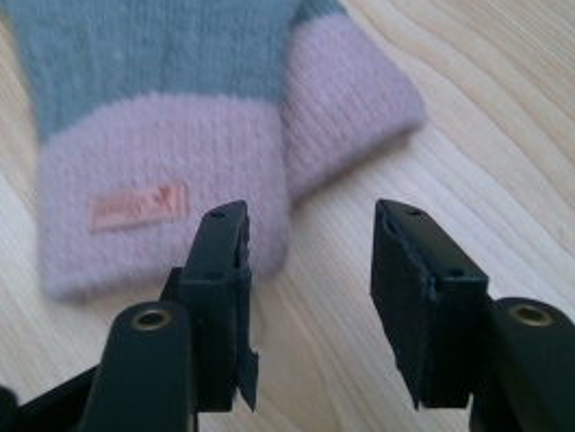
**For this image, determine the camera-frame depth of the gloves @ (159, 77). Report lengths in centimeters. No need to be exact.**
Depth: 15 centimeters.

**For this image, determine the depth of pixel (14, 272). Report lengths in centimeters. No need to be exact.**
Depth: 15 centimeters.

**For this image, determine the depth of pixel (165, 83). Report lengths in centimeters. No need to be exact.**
Depth: 15 centimeters.

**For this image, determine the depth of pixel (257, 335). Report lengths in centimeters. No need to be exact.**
Depth: 15 centimeters.

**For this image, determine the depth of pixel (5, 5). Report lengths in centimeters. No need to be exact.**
Depth: 17 centimeters.

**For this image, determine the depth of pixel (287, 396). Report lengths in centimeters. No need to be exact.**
Depth: 14 centimeters.

